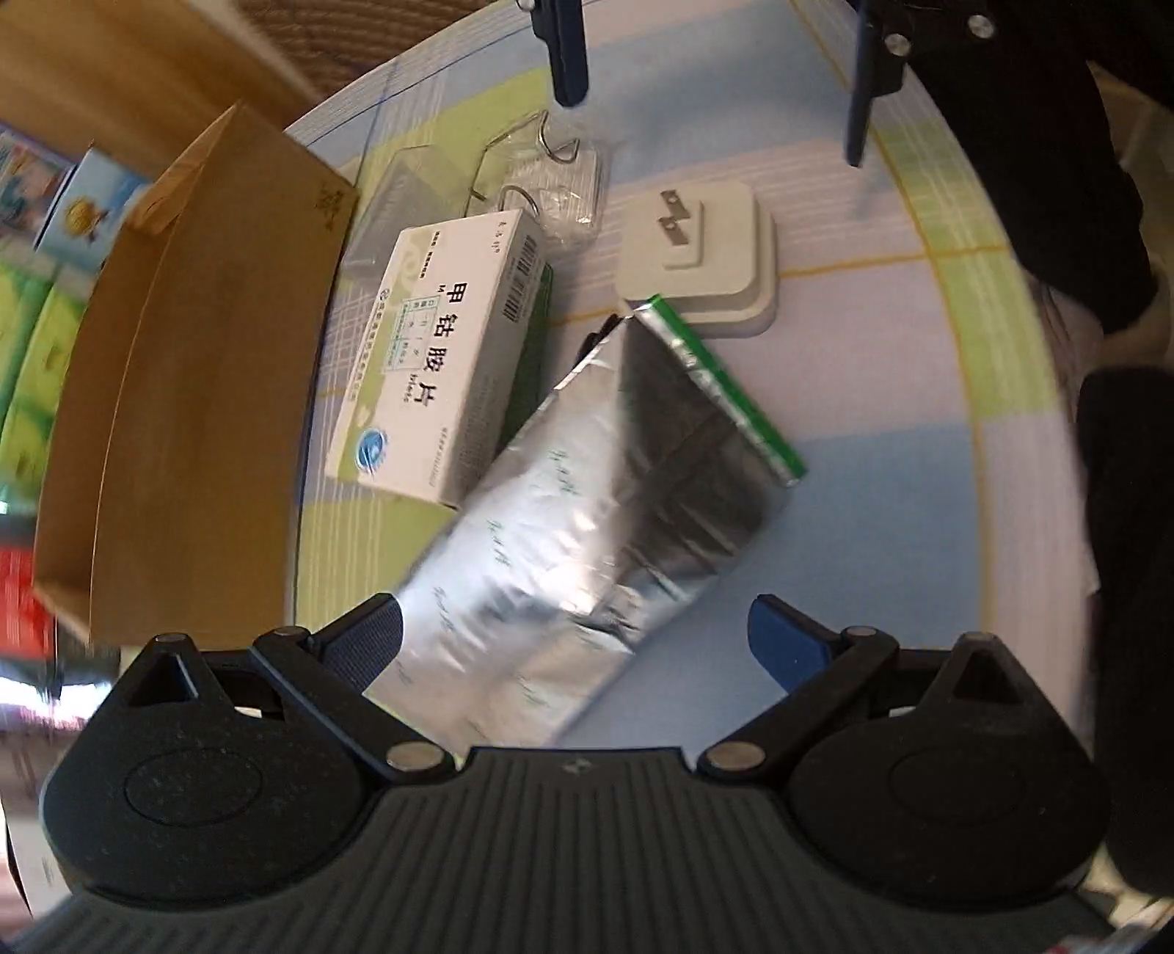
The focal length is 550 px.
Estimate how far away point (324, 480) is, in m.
0.300
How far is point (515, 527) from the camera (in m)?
0.171
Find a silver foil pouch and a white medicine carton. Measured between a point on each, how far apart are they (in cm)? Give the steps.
Silver foil pouch: at (588, 507), depth ~ 16.6 cm
White medicine carton: at (441, 353), depth ~ 19.9 cm
Offset across the image ~ 7.7 cm
Depth offset = 19.9 - 16.6 = 3.3 cm
Distance = sqrt(offset across the image**2 + depth offset**2) = sqrt(7.7**2 + 3.3**2) = 8.4 cm
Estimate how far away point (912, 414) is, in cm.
16.9
